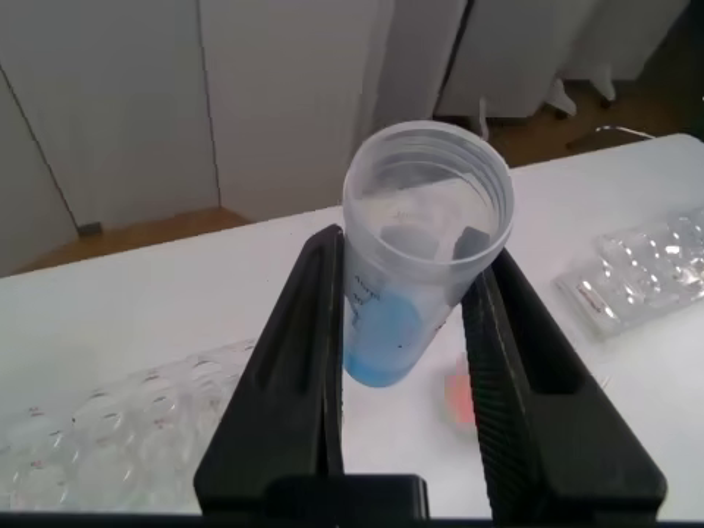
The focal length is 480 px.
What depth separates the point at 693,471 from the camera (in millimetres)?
416

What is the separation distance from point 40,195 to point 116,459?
1.077 meters

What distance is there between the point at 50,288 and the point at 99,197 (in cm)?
90.5

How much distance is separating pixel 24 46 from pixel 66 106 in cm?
14.2

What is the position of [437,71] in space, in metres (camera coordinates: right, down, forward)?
(0.214, -0.480, 1.173)

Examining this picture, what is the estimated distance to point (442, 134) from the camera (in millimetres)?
101

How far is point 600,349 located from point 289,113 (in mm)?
853

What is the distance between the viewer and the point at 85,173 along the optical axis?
117.1 cm

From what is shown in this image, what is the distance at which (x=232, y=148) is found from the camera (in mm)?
1268

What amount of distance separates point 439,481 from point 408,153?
34.8 cm

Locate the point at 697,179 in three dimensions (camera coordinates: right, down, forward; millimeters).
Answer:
(504, -123, 683)

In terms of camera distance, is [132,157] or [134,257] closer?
[134,257]

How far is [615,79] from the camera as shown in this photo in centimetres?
215.0

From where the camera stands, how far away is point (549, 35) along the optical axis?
160.0 centimetres

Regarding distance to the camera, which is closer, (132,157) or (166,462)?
(166,462)

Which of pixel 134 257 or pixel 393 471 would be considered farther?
pixel 134 257

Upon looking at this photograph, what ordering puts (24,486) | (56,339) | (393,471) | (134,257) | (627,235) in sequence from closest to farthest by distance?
(24,486) → (393,471) → (56,339) → (134,257) → (627,235)

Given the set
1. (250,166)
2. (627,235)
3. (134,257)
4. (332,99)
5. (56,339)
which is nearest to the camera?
(56,339)

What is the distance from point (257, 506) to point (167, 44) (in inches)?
45.30

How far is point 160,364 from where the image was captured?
0.411 metres

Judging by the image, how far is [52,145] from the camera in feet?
3.544

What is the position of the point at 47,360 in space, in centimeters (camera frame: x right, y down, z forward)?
(-25.9, 8.2, 40.1)

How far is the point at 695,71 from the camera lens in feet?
7.557
